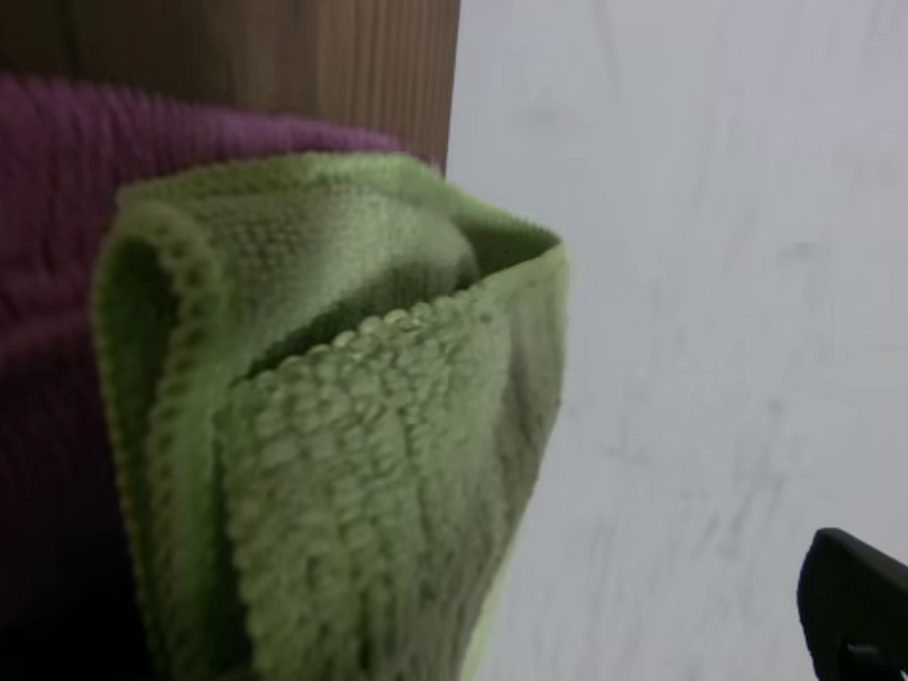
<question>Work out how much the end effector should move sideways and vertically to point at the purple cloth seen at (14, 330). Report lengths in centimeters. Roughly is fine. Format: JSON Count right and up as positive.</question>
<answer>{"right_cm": -7, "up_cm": 3}</answer>
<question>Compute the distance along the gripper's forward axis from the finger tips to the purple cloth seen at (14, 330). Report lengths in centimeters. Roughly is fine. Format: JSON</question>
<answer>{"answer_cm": 1}</answer>
